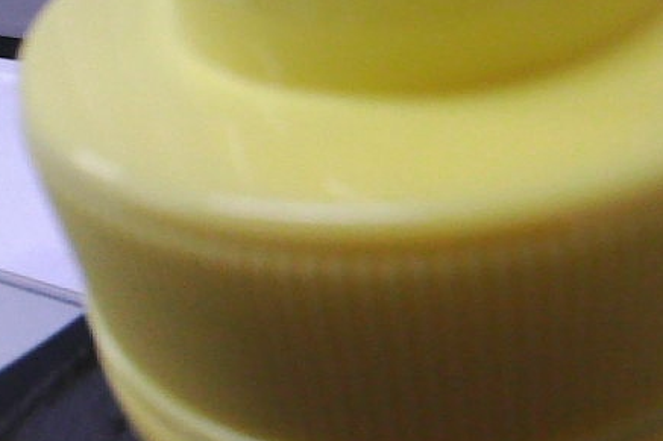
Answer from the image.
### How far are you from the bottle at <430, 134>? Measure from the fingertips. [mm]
roughly 71 millimeters

